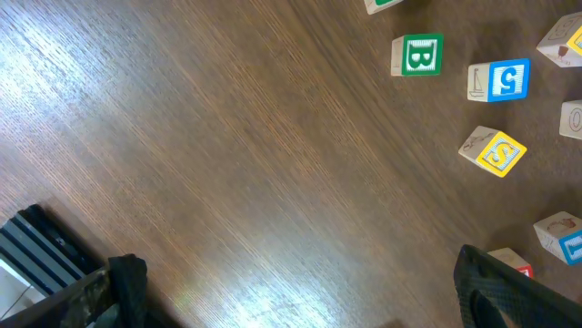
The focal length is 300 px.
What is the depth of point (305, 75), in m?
0.263
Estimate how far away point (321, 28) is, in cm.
25.3
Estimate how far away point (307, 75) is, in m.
0.263
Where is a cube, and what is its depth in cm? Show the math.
Location: (489, 148)
Endpoints: (481, 167), (503, 133)
Size in the image = √((503 − 481)² + (167 − 133)²) = 40 px
True size ≈ 3.2 cm
Distance from the camera = focal length × true size / size in the image = 300 × 3.2 / 40 = 24.0 cm
